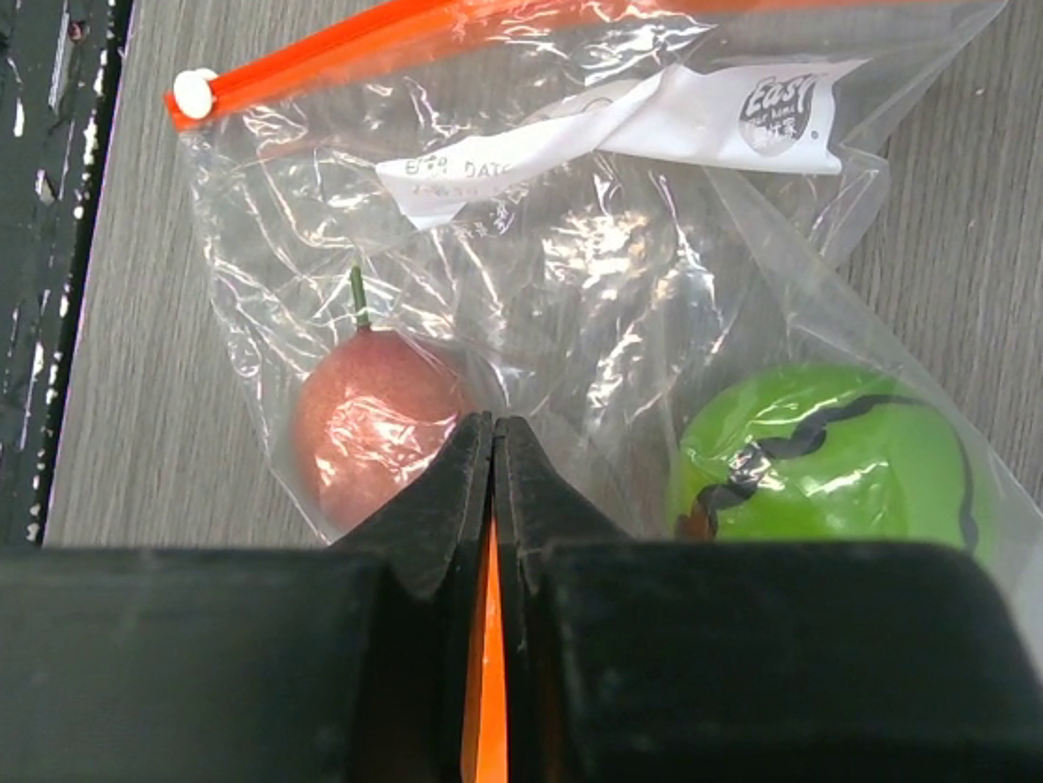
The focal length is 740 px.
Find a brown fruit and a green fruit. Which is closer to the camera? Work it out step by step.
Brown fruit: pixel (382, 404), depth ≈ 21.3 cm
Green fruit: pixel (804, 451), depth ≈ 17.9 cm
Compare the depths: 17.9 < 21.3
Closer to the camera: green fruit
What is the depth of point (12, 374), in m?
0.277
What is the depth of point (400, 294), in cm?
25.7
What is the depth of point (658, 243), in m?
0.247
